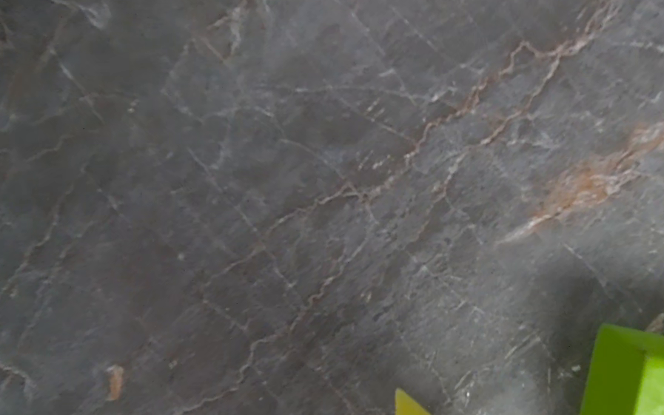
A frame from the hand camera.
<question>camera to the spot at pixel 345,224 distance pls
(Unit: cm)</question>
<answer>12.8 centimetres</answer>
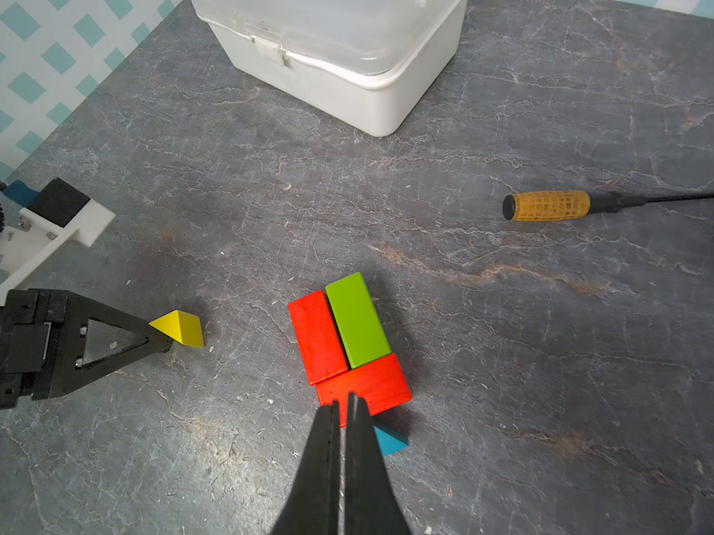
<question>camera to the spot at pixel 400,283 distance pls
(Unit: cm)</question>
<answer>25.6 centimetres</answer>
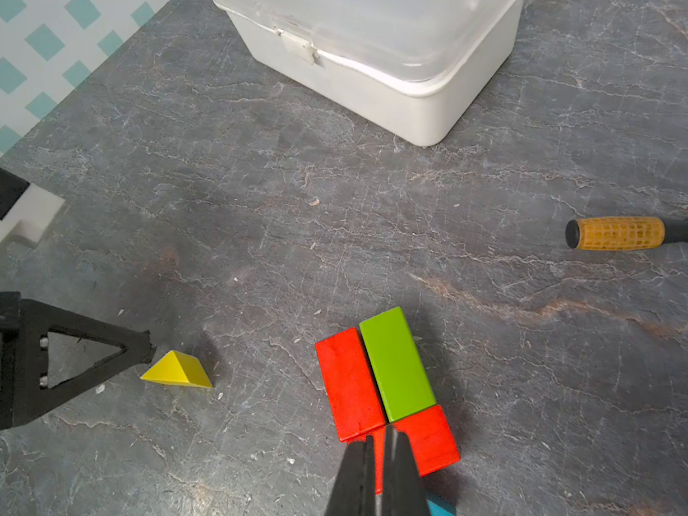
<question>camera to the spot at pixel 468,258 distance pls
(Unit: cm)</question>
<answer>27.9 centimetres</answer>
